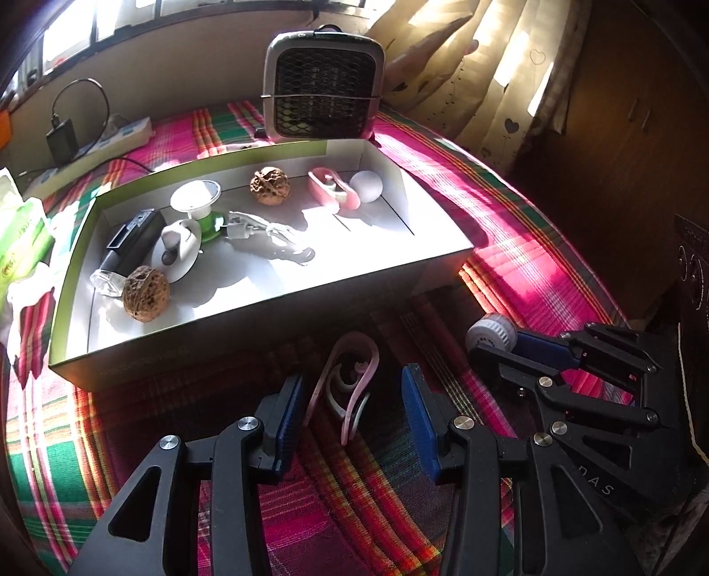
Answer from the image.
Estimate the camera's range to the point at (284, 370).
12.6 cm
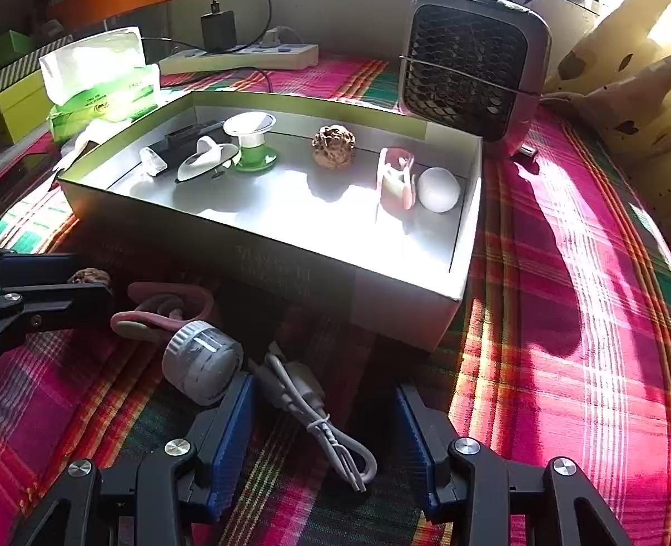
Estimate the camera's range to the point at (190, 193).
20.0 cm
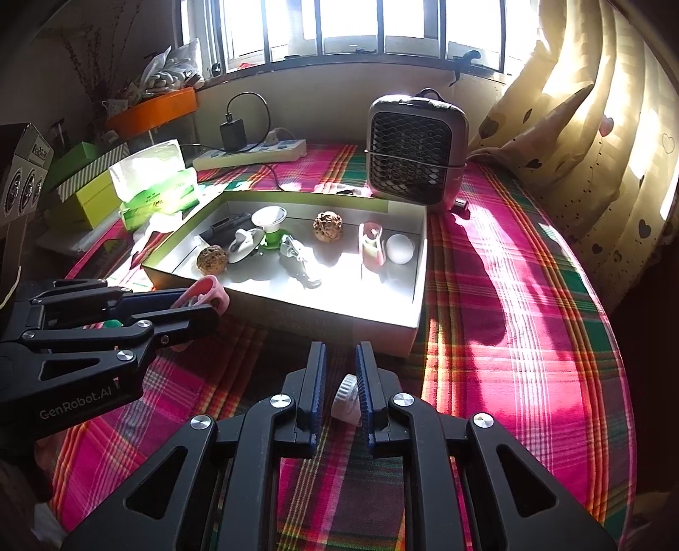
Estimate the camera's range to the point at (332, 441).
13.0 cm
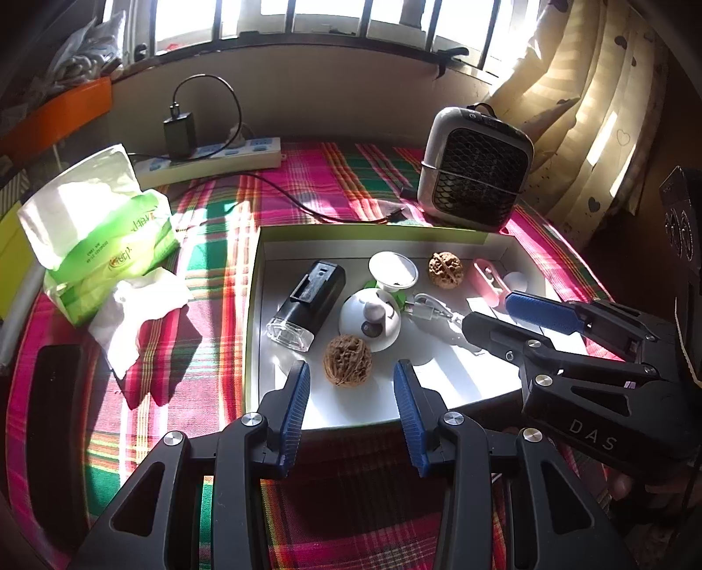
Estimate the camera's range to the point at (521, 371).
9.8 cm
